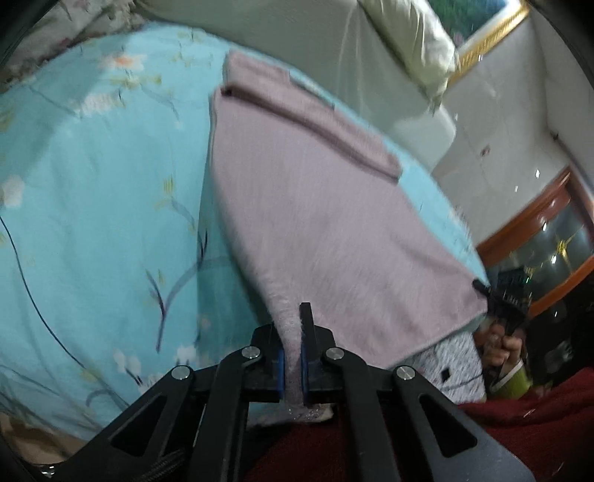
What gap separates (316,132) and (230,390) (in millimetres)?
430

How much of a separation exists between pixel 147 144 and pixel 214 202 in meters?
0.09

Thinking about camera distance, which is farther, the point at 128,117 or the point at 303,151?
the point at 303,151

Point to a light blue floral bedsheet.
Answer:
(92, 185)

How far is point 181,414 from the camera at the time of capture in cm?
4.9

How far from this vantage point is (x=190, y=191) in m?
0.17

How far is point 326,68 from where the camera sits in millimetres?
543

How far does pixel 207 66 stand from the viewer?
0.32 meters

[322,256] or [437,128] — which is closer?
[322,256]

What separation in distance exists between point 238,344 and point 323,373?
82mm

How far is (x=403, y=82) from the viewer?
24.77 inches

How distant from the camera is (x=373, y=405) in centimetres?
5.2

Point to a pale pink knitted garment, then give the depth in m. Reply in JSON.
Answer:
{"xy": [327, 222], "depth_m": 0.242}

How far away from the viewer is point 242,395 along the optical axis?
0.06 meters

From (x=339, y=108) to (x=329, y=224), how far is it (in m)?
0.57

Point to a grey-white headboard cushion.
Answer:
(334, 48)

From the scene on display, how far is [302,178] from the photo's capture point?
268 millimetres

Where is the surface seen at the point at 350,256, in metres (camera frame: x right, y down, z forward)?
(0.058, 0.008, 0.228)

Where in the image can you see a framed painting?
(479,26)

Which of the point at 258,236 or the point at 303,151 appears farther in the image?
the point at 303,151

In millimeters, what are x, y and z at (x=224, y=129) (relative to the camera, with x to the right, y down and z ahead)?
(-80, -139, 233)
